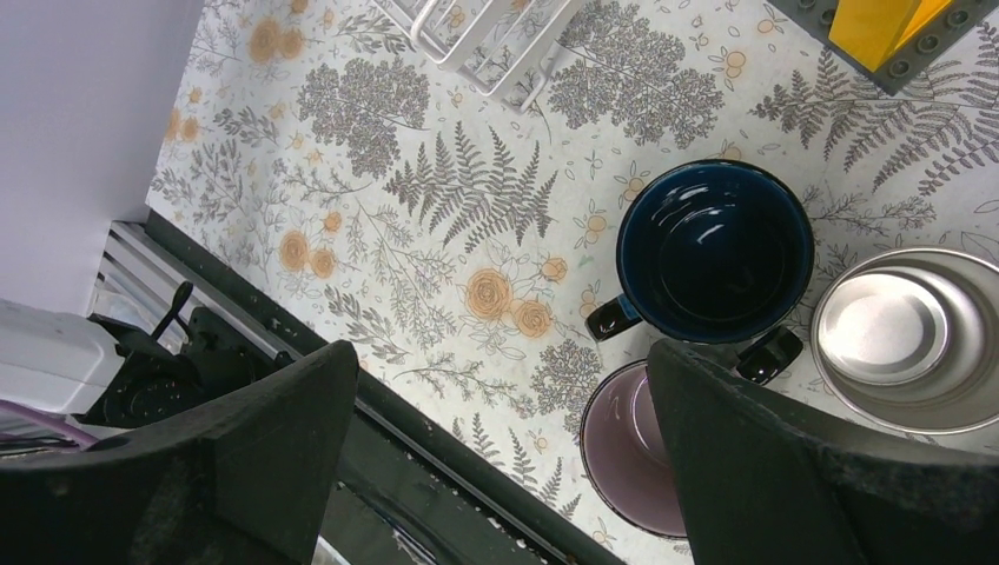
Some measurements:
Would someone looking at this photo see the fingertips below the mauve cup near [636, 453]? no
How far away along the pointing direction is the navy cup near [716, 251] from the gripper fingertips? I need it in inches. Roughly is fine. 5
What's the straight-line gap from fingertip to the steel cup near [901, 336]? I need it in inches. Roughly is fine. 10
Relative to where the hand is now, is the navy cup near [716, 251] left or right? right
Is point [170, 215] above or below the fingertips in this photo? above
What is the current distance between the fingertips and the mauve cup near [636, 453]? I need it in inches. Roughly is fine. 8
